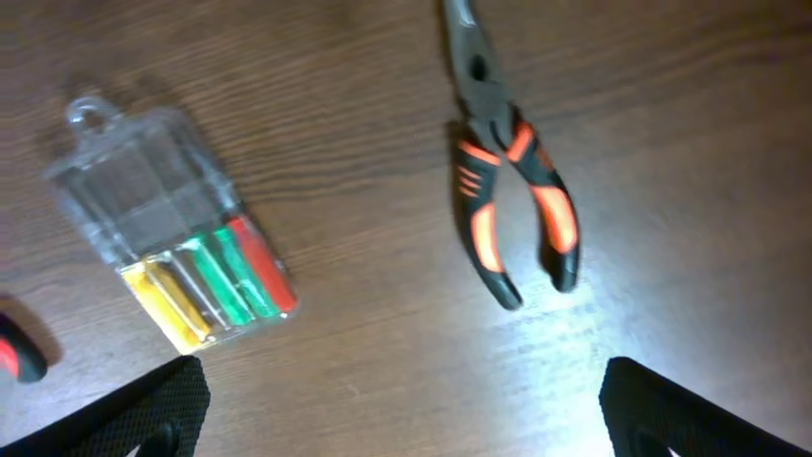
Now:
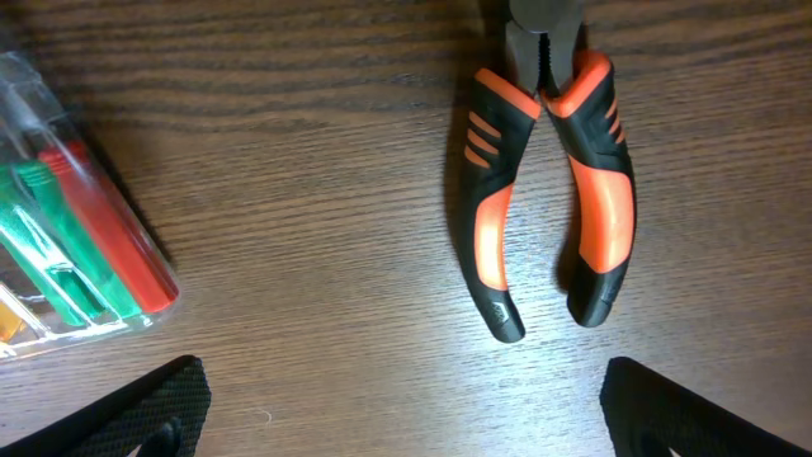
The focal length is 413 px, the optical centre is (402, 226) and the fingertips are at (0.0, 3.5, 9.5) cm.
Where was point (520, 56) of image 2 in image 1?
[481, 132]
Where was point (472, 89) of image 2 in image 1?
[457, 153]
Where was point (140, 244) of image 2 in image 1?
[278, 269]
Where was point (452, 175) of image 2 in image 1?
[457, 205]
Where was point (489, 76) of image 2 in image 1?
[465, 145]
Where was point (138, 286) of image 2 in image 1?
[279, 294]
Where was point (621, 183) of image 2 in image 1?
[559, 194]
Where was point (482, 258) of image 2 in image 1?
[482, 253]
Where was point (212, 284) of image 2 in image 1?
[317, 293]
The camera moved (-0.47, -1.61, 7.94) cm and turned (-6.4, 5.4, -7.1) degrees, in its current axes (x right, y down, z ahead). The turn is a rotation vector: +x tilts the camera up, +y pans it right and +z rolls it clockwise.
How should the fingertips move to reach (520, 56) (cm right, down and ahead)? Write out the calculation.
Match in image 1: (481, 132)
Lens distortion: small
With the camera's turn undone = (481, 132) rotated by (6.4, -5.4, 7.1) degrees = (457, 92)
Shift in x = 457 − 520 = -63 px
Pixels from centre = 457 − 402 = 55 px
Depth = (focal length × move right − pixels from centre × move ahead) / shift = (413 × (-0.47) − 55 × 7.94) / (-63) = (-194.11 − 436.7) / (-63) = -630.81 / (-63) = 10.0 cm
Right of the camera = (x − centre x) × depth / focal length = (520 − 402) × 10.0 / 413 = 2.9 cm
Down from the camera = (y − centre y) × depth / focal length = (56 − 226) × 10.0 / 413 = -4.1 cm
Offset = (right, down, depth) − fingertips = (2.9, -4.1, 10.0) − (0.0, 3.5, 9.5) = (2.9, -7.6, 0.5) cm
If I closed now, would that point be between the fingertips? no
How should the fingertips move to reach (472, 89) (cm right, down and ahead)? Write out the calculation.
Match in image 1: (457, 153)
Lens distortion: small
With the camera's turn undone = (457, 153) rotated by (6.4, -5.4, 7.1) degrees = (430, 110)
Shift in x = 430 − 472 = -42 px
Pixels from centre = 430 − 402 = 28 px
Depth = (focal length × move right − pixels from centre × move ahead) / shift = (413 × (-0.47) − 28 × 7.94) / (-42) = (-194.11 − 222.32) / (-42) = -416.43 / (-42) = 9.9 cm
Right of the camera = (x − centre x) × depth / focal length = (472 − 402) × 9.9 / 413 = 1.7 cm
Down from the camera = (y − centre y) × depth / focal length = (89 − 226) × 9.9 / 413 = -3.3 cm
Offset = (right, down, depth) − fingertips = (1.7, -3.3, 9.9) − (0.0, 3.5, 9.5) = (1.7, -6.8, 0.4) cm
If I closed now, would that point be between the fingertips? no
